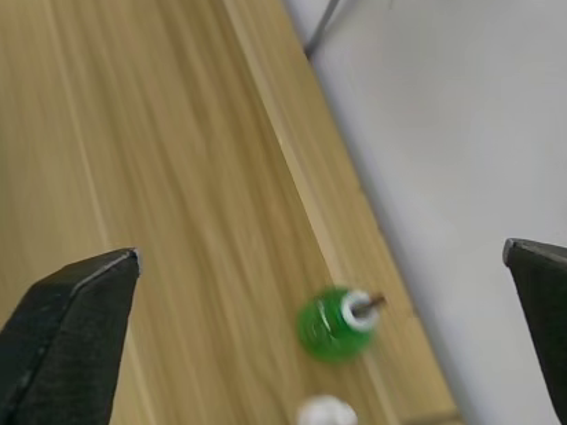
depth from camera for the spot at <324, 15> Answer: 44.7 centimetres.
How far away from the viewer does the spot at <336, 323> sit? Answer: 31.6 centimetres.
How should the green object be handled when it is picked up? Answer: Grip it gently around its rounded green body and avoid pressing on the thin brown tip.
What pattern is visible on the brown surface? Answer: Wood grain
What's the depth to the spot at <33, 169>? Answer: 33.2 centimetres.
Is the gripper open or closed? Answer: Open
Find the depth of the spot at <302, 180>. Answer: 39.7 centimetres.
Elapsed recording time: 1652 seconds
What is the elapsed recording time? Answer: 1652 seconds
